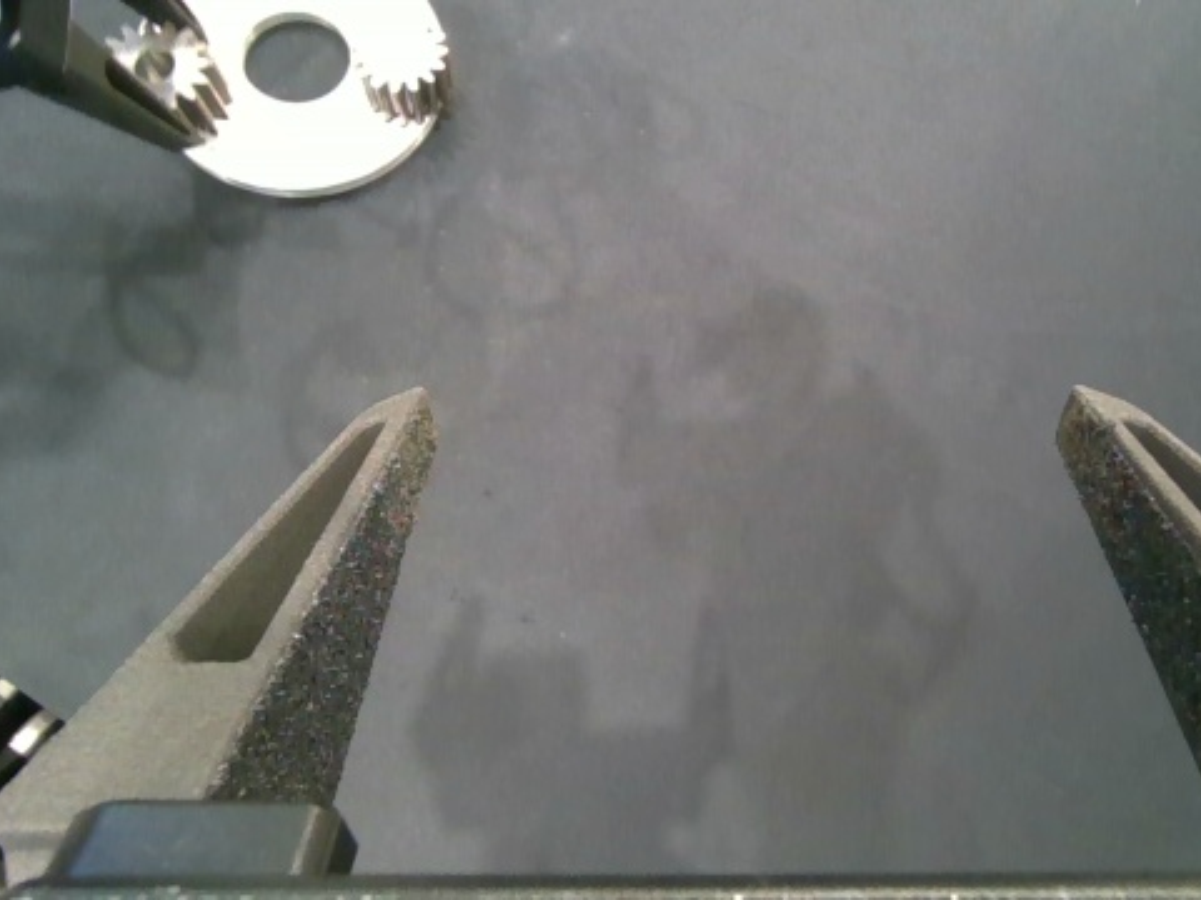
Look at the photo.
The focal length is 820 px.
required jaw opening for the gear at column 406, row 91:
4 cm
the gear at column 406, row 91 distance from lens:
37 cm
